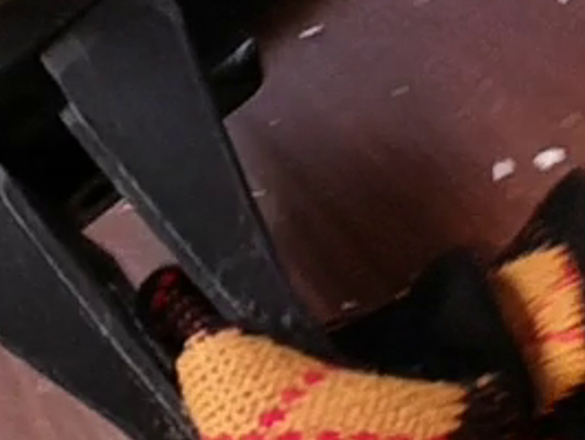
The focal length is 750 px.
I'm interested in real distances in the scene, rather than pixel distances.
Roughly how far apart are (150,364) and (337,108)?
10.1 centimetres

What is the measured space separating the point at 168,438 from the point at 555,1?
121mm

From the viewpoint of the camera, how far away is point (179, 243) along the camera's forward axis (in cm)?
9.5

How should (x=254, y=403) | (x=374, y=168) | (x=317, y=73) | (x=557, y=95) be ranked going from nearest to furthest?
(x=254, y=403) < (x=557, y=95) < (x=374, y=168) < (x=317, y=73)

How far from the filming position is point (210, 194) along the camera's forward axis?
3.77 inches

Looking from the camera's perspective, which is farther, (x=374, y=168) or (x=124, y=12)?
(x=374, y=168)

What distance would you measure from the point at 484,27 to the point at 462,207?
4.5cm

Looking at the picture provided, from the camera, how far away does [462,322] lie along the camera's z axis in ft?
0.365

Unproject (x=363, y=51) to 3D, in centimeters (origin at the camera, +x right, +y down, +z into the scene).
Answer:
(1.8, -4.2, 18.2)

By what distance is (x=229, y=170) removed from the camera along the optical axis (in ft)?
0.316

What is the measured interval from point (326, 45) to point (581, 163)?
0.082 meters

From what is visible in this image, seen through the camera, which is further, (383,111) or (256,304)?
(383,111)

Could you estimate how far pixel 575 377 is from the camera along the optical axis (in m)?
0.100

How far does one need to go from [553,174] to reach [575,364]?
0.048 meters

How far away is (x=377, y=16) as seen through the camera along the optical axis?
184 mm

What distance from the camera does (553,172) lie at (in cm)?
13.8

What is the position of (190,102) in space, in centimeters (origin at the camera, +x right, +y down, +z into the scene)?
(-1.3, -1.5, 9.7)

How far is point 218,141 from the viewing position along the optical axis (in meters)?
0.097

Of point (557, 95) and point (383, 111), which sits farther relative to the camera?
point (383, 111)

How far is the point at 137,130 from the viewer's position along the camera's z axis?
0.096m

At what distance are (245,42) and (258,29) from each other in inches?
2.64

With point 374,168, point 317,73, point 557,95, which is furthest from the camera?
point 317,73

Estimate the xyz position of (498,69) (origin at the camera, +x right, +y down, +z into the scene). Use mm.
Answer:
(44, -32, 155)
